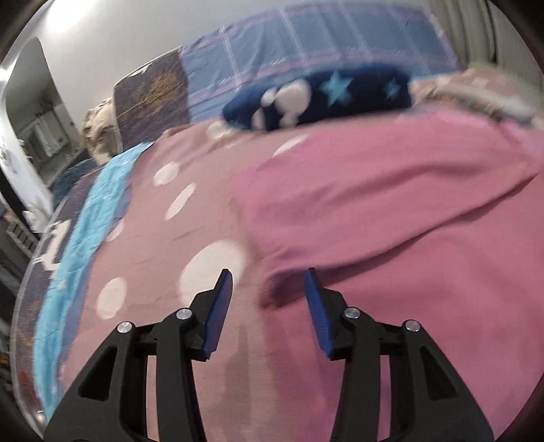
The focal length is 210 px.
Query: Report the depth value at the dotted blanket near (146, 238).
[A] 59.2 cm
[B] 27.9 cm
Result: B
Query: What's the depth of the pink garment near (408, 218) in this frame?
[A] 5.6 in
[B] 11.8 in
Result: A
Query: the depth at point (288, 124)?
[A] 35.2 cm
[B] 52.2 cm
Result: A
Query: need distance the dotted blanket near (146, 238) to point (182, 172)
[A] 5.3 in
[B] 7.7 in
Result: B
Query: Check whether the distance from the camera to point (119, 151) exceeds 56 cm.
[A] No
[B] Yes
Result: B
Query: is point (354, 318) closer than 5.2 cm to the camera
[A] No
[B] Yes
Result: A
